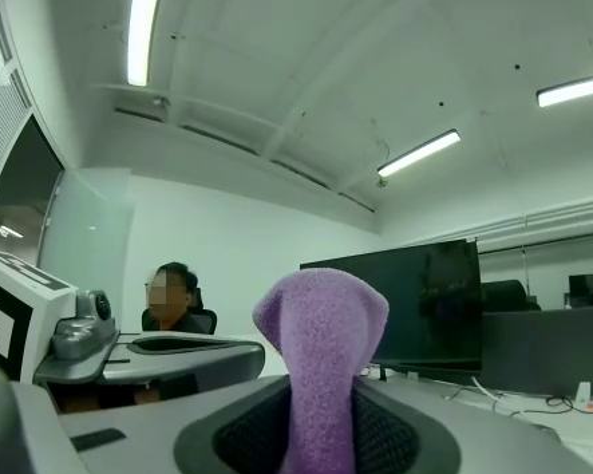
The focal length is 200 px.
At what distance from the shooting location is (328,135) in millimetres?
3036

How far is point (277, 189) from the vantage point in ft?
11.006

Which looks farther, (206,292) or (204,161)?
(204,161)

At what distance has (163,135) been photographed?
266.5cm

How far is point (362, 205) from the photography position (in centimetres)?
441.4

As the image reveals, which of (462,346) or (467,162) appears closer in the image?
(462,346)

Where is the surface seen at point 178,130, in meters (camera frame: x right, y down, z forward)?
(-1.752, -1.628, 2.776)

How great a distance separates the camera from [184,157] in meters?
2.714

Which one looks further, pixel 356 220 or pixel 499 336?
pixel 356 220

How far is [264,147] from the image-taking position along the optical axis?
3257 millimetres

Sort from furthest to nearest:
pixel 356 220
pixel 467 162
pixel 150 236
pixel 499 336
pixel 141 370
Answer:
pixel 356 220
pixel 467 162
pixel 150 236
pixel 499 336
pixel 141 370

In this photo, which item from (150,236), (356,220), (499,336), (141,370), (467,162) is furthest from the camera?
(356,220)

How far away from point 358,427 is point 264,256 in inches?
110.08

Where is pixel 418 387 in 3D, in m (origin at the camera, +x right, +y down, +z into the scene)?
(0.402, 0.489, 0.477)

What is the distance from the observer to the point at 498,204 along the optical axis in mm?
2193

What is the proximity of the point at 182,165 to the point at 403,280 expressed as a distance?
3072 millimetres

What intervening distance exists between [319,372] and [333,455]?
44mm

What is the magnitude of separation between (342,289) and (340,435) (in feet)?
0.248

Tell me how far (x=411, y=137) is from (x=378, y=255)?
300.4 centimetres

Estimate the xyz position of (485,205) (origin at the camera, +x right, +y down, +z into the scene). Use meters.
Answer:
(2.847, -0.626, 2.382)

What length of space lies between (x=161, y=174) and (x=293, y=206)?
199.2 cm

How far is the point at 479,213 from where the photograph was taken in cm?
245.0

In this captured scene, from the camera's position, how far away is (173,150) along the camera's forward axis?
105.03 inches
